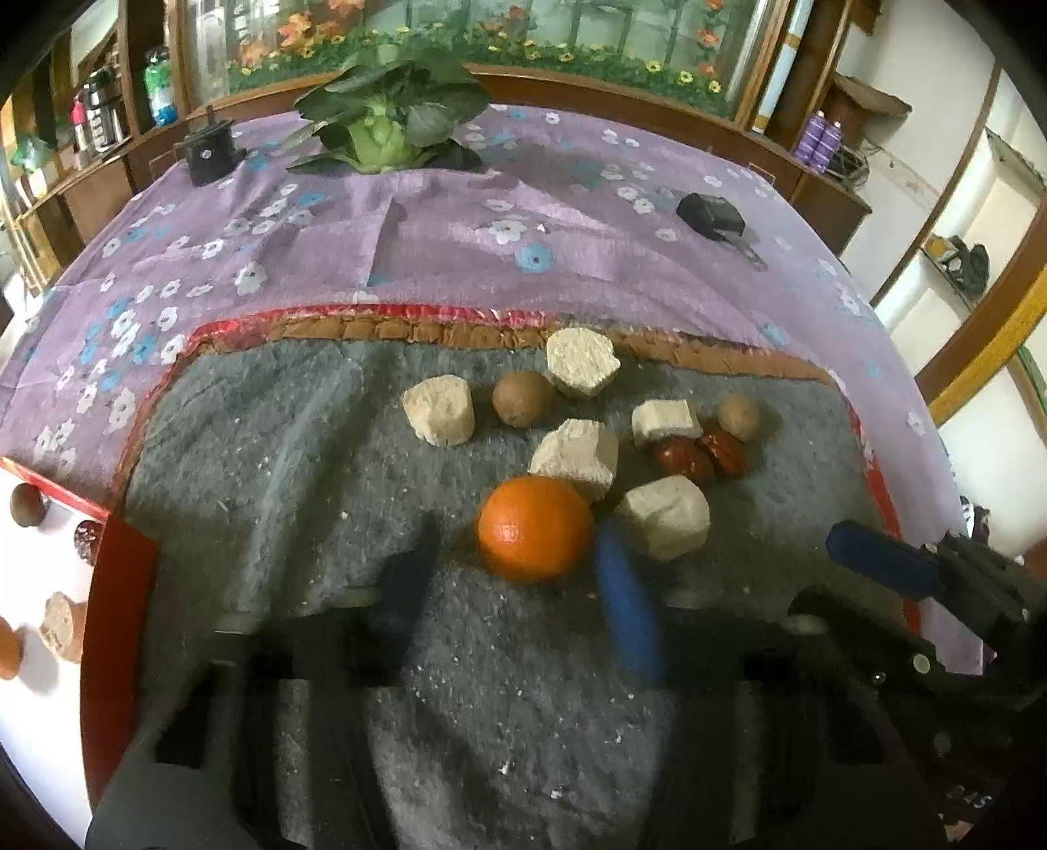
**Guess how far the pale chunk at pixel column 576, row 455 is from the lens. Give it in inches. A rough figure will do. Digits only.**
5

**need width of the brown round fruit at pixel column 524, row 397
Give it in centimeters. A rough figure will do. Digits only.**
2

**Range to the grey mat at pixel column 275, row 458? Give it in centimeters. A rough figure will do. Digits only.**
13

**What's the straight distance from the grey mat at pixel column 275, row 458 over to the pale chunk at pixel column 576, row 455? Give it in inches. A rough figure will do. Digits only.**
4

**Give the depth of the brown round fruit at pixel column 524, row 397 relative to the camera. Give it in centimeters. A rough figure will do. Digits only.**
14

